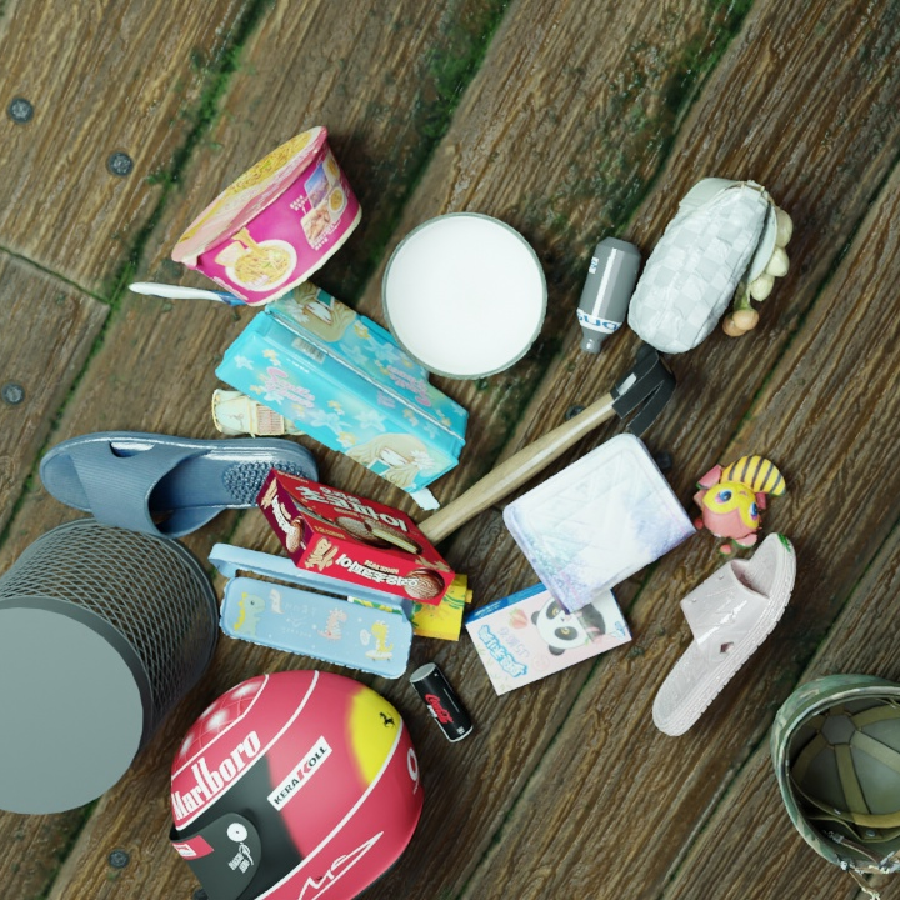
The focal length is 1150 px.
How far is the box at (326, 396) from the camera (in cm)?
109.8
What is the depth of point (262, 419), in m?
1.095
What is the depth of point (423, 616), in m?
1.151
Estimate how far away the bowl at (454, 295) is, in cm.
109.1
